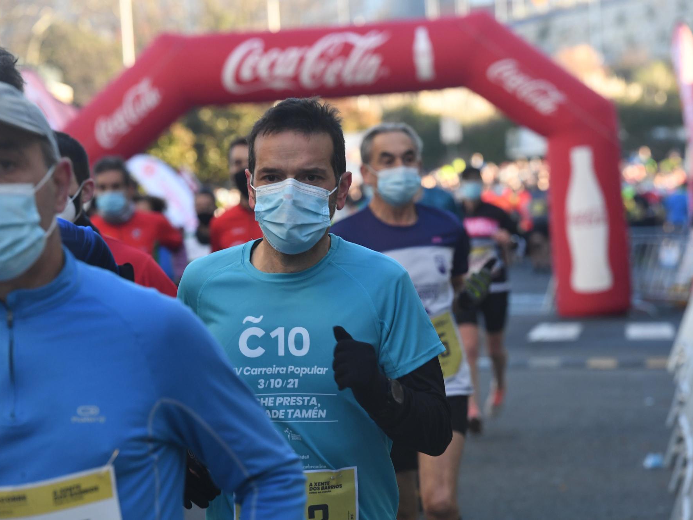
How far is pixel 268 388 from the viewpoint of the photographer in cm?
269

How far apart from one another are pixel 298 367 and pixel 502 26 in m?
11.9

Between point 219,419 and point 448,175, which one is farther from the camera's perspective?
point 448,175

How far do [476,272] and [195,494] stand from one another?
12.4 feet

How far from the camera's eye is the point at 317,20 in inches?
2327

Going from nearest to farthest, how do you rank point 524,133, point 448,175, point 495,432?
point 495,432 < point 448,175 < point 524,133

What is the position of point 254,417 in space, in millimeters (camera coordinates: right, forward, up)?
(-162, 1925, -278)

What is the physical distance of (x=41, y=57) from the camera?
46.9 meters

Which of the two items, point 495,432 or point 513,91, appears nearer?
point 495,432

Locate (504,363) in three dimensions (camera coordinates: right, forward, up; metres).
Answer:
(1.28, 8.85, -0.84)

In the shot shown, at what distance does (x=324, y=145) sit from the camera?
2.83 meters

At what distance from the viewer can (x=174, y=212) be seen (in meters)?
14.2

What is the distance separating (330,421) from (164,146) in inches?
997

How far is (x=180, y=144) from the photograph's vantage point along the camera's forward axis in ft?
91.5

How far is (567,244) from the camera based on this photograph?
1487 centimetres

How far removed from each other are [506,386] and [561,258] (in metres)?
4.76

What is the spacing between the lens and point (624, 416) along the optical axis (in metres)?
8.99

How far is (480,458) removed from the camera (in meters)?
7.77

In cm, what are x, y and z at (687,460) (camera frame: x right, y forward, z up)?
(192, 616, -113)

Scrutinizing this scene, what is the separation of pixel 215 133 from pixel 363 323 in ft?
102

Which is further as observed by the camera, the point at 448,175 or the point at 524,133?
the point at 524,133

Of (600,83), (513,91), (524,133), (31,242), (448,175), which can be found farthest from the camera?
(600,83)

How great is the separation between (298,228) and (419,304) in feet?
1.20
